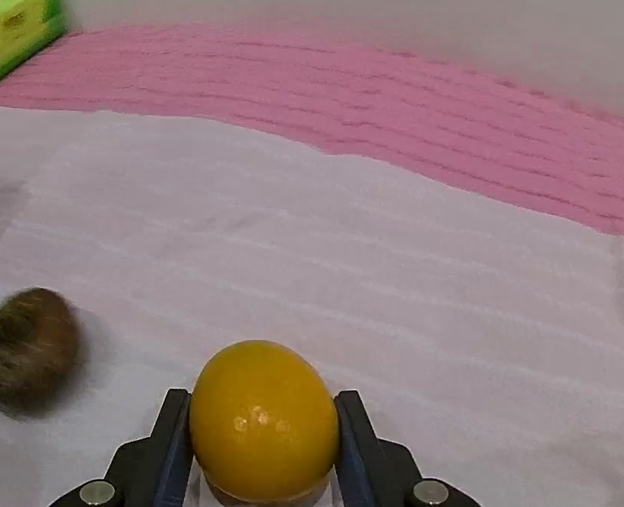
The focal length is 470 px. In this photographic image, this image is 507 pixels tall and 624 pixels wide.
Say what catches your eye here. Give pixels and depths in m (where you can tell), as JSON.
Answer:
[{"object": "round yellow-orange citrus fruit", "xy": [264, 421], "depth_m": 0.093}, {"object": "wrinkled dark brown fruit", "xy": [24, 350], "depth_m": 0.120}, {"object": "pink ribbed band", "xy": [454, 111]}]

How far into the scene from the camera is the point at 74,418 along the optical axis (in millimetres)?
126

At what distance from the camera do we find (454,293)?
0.555 ft

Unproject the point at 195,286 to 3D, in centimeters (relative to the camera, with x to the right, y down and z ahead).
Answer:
(-4.2, 1.2, 16.7)

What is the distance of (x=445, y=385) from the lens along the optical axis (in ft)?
0.47

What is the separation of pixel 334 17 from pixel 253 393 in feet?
1.00

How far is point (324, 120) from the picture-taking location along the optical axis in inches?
9.96

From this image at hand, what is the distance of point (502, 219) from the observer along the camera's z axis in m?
0.20

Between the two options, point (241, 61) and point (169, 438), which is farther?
point (241, 61)

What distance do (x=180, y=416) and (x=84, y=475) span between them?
0.05 m

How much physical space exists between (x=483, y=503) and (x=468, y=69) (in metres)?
0.29

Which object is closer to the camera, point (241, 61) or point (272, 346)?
point (272, 346)

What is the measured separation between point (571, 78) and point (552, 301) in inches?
8.33

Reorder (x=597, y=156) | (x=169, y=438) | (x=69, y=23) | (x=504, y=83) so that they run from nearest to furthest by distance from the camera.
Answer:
1. (x=169, y=438)
2. (x=597, y=156)
3. (x=504, y=83)
4. (x=69, y=23)

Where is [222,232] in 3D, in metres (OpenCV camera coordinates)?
(-0.036, -0.008, 0.186)

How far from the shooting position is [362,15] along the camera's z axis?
1.024 ft

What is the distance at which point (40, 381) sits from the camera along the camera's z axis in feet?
0.39

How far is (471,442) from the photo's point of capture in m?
0.13
